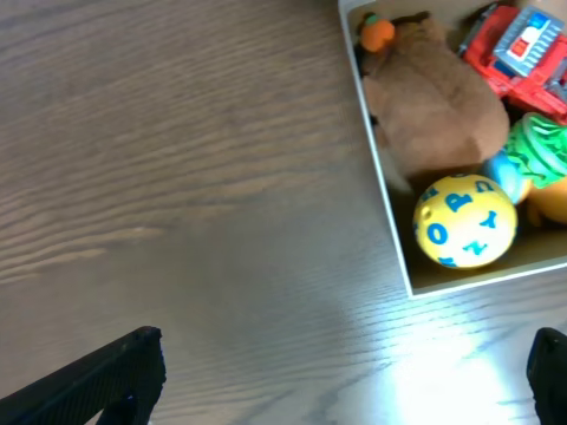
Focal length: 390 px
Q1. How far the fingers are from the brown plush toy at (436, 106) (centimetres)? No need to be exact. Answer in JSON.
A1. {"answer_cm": 18}

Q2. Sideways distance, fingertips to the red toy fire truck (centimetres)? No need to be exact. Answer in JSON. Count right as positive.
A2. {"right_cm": 13}

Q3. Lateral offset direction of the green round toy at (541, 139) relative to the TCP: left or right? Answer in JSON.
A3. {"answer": "right"}

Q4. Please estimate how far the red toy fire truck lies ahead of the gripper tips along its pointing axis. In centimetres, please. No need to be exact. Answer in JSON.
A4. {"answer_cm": 19}

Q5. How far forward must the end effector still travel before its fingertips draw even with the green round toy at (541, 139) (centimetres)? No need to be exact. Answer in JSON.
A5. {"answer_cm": 17}

